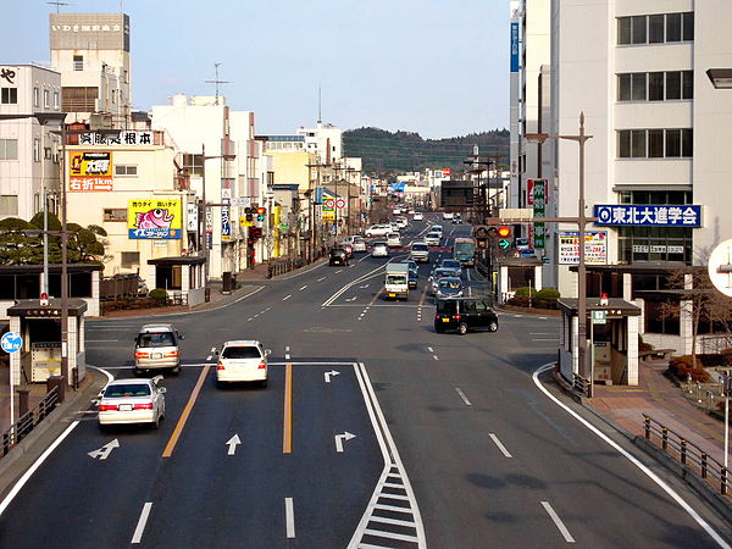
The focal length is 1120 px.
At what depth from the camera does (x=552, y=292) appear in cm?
7056

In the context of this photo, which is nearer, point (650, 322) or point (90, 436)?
point (90, 436)

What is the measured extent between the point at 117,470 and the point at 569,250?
42.6 m

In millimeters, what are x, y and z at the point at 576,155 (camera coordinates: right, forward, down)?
(13435, 71688, -7594)

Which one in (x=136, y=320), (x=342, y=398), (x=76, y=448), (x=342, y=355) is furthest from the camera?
(x=136, y=320)

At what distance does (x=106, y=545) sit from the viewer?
20.2 metres

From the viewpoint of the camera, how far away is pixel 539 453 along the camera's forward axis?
28.6m

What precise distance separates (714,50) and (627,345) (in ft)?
104

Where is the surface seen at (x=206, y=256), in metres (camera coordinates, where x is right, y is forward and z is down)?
(-11.02, 77.75, -1.22)

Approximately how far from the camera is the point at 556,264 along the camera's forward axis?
243 feet

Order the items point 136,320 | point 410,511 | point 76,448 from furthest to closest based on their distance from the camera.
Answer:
point 136,320
point 76,448
point 410,511

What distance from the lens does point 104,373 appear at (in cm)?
4378

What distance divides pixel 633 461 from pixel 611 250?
4325cm

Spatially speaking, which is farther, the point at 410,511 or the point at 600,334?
the point at 600,334

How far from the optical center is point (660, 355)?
50031 mm

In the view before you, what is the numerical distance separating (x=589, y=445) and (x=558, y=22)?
46.9m

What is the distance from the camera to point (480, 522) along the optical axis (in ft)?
71.2

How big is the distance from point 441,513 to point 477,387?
60.2ft

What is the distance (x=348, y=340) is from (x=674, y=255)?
2388 cm

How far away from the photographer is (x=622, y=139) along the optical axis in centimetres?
6906

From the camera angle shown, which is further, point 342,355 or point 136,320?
point 136,320

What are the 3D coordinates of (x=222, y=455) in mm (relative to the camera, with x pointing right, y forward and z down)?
(-3618, 28344, 4573)

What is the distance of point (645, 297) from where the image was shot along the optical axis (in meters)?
54.1
